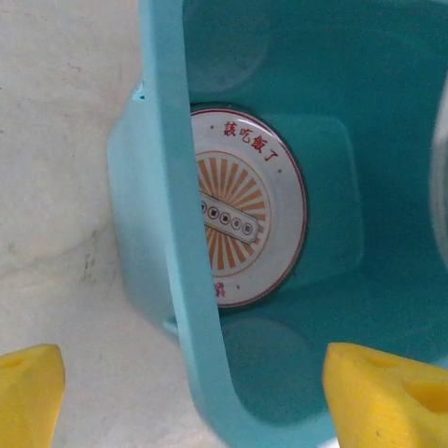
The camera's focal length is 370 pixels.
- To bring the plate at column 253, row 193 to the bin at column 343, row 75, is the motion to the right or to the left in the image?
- right
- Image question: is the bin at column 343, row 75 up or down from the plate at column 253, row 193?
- up
